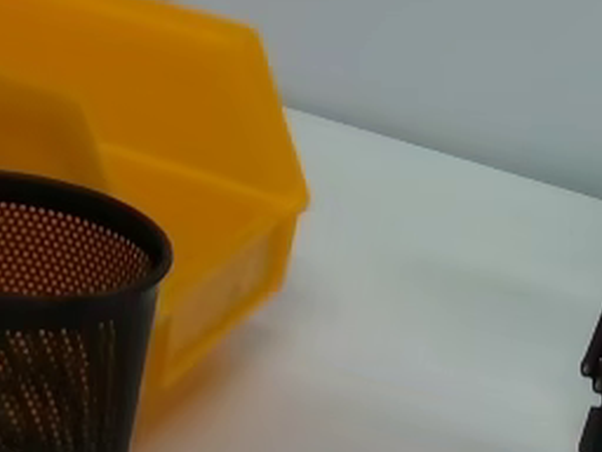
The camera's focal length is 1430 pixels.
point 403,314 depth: 62.4 cm
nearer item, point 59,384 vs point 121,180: Point 59,384
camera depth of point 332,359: 56.9 cm
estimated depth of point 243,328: 58.2 cm
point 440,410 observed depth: 54.3 cm
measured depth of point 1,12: 57.2 cm
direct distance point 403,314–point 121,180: 14.0 cm
